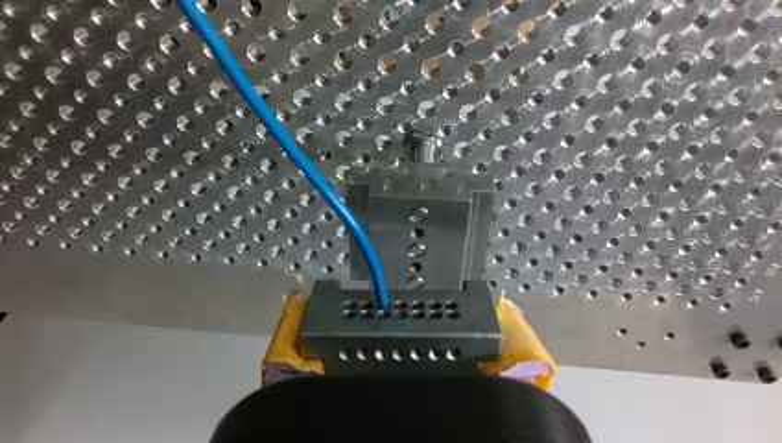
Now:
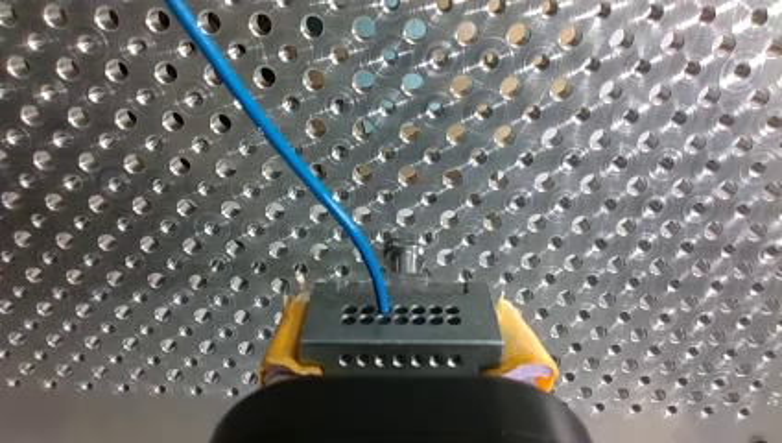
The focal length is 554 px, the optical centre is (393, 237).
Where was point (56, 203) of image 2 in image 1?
[97, 80]
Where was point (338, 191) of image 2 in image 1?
[363, 80]
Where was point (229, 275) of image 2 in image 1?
[257, 157]
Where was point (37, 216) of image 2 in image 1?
[79, 91]
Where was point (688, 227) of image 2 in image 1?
[696, 131]
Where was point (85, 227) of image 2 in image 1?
[125, 104]
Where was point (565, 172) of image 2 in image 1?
[584, 71]
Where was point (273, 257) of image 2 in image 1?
[300, 142]
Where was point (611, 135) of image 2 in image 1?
[631, 36]
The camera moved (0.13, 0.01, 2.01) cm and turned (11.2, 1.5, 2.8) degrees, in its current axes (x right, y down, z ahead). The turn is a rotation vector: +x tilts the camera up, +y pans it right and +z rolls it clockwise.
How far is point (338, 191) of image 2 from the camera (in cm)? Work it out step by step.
In image 1: (363, 80)
Lens distortion: small
Without the rotation = (363, 80) rotated by (-11.2, -1.5, -2.8) degrees = (345, 194)
Shift in x = 345 − 338 = 7 px, too small to triangulate
Depth ≈ 25.2 cm
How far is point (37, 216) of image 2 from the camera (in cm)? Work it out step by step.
In image 1: (79, 91)
Lens distortion: small
Without the rotation = (79, 91) rotated by (-11.2, -1.5, -2.8) degrees = (65, 217)
Shift in x = 65 − 37 = 28 px
Pixels from centre = 65 − 393 = -328 px
Depth = (focal length × move right − pixels from centre × move ahead) ÷ shift = (554 × 0.13 − (-328) × 2.01) ÷ 28 = (72.02 − (-659.28)) ÷ 28 = 731.3 ÷ 28 = 26.1 cm
